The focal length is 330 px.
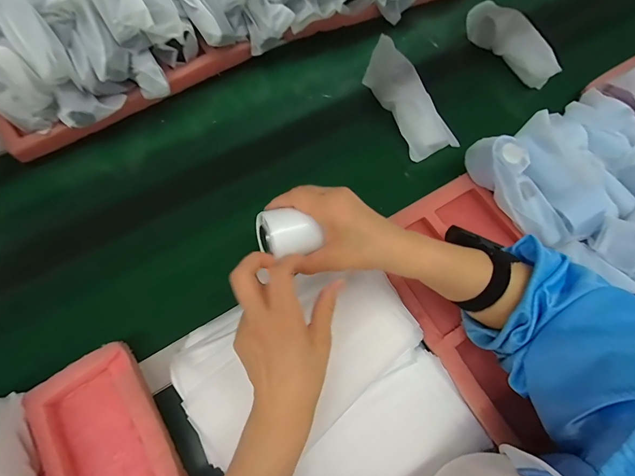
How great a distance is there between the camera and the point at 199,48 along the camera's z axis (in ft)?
1.844

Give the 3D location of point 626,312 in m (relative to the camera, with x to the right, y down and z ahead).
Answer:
(0.262, 0.063, 0.272)

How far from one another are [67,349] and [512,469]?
0.487 meters

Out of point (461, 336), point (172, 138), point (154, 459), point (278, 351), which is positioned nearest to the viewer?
point (278, 351)

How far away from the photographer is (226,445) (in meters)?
0.336

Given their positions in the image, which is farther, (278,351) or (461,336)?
(461,336)

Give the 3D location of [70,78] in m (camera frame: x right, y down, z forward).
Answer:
(-0.364, -0.234, 0.491)

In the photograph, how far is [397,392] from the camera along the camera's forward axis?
382mm

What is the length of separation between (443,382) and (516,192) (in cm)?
25.6

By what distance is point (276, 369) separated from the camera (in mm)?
263

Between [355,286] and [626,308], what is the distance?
0.802 ft

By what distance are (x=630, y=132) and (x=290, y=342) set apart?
0.552 metres

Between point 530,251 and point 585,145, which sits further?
point 585,145

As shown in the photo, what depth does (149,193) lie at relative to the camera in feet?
2.137

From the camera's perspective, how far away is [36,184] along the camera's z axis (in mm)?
589

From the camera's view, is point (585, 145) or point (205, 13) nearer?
point (585, 145)

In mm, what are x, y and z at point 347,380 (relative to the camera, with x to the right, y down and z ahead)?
(33, 153, 355)

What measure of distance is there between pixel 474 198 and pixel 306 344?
0.341 metres

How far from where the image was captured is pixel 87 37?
0.491 meters

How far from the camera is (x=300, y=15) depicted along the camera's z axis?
56.4 centimetres

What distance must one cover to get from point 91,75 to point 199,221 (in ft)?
0.845

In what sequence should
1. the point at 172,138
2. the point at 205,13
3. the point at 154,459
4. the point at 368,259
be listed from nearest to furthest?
the point at 368,259 → the point at 154,459 → the point at 205,13 → the point at 172,138

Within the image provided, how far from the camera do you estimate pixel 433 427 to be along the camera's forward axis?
369mm
